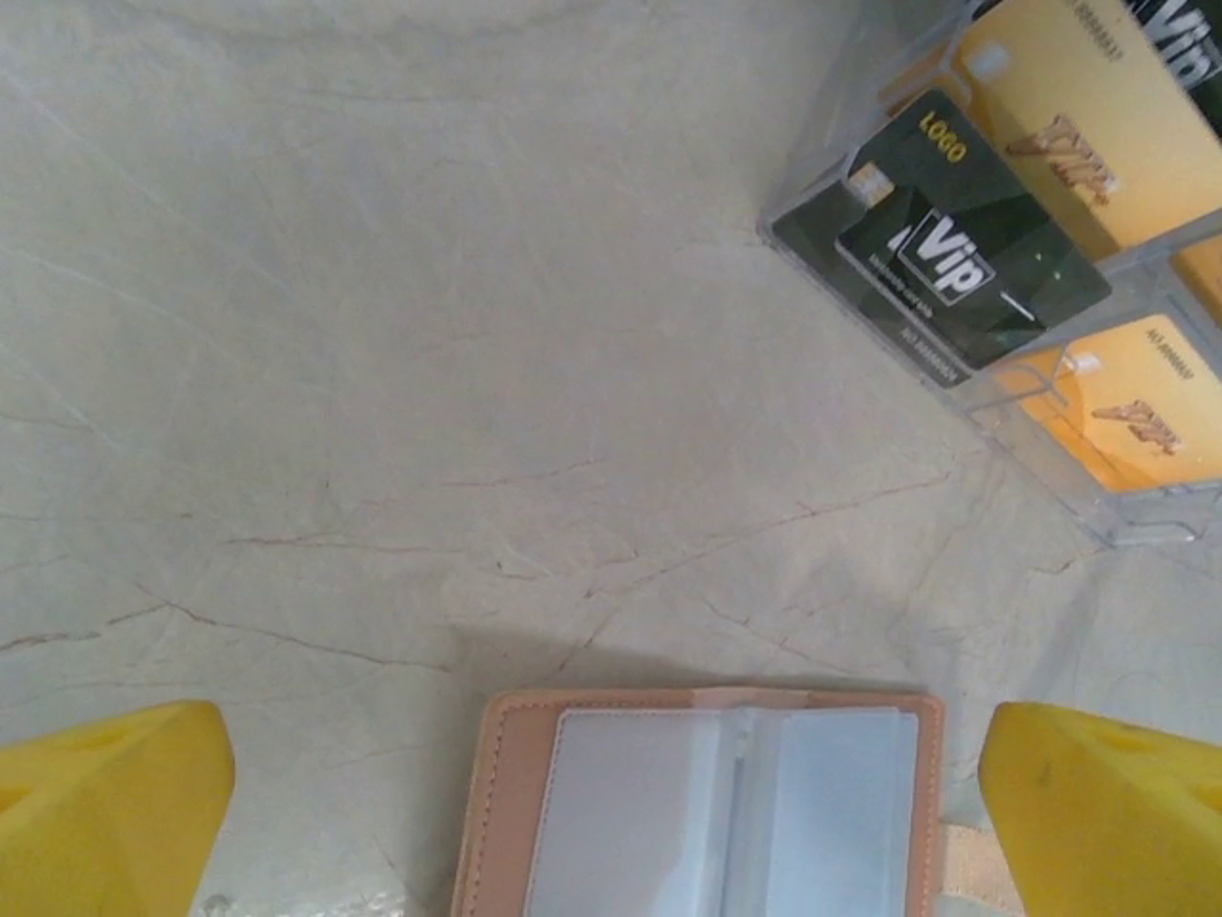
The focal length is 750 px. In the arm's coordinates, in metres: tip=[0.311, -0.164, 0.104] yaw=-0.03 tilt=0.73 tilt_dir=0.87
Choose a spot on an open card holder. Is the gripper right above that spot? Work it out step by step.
Open card holder: pixel (705, 803)
Spot straight below the gripper: (418, 652)
Error right in the image ≈ 0.077 m
Error up in the image ≈ -0.046 m
Image right, in the arm's axes = (cos(yaw), sin(yaw)) = (cos(-0.03), sin(-0.03)) = (1.000, -0.030)
Image up, in the arm's axes = (-sin(yaw), cos(yaw)) = (0.030, 1.000)
Move = error right * image right + error up * image up = 0.077 * (1.000, -0.030) + (-0.046) * (0.030, 1.000) = (0.076, -0.048) m
Goal = tip + move = (0.311, -0.164) + (0.076, -0.048) = (0.387, -0.212) m
Distance to move = sqrt(0.076^2 + (-0.048)^2) = 0.090 m
Lined up (within 0.02 m)? 0.090 >= 0.02, so no
